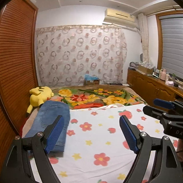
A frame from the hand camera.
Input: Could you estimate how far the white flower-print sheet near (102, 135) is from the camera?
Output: ~0.310 metres
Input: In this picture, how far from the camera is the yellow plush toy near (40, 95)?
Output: ~0.835 metres
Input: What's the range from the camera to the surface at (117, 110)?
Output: ~0.455 metres
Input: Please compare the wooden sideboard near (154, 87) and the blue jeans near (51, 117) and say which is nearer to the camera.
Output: the blue jeans
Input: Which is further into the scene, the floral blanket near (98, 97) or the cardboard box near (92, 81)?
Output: the cardboard box
